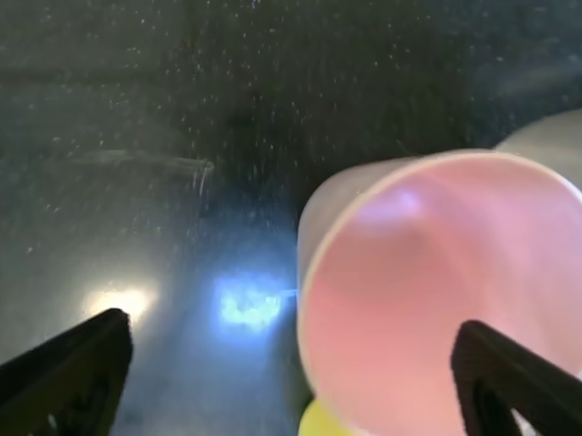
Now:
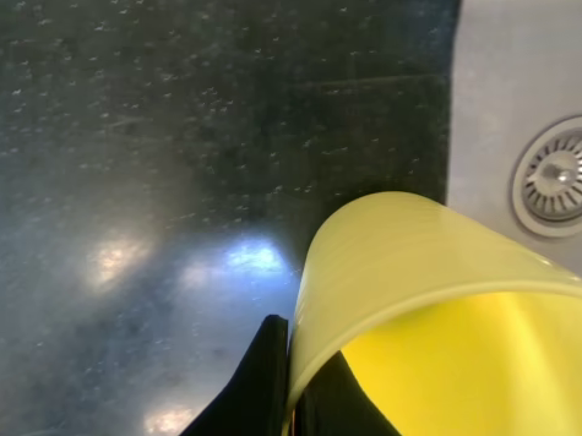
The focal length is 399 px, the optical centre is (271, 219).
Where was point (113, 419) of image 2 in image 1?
out of view
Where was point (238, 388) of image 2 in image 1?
on the gripper
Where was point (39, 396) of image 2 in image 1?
out of view
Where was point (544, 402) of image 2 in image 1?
out of view
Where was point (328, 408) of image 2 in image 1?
on the gripper
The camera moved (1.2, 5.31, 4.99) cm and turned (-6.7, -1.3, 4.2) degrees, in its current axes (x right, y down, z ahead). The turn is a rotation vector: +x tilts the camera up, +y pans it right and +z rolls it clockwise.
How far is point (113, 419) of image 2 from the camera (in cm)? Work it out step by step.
Match in image 1: out of view, so can't triangulate
Depth ≈ 15.4 cm
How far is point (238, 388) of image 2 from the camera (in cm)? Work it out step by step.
Match in image 1: it moves with the camera, so can't triangulate
Depth ≈ 6.5 cm
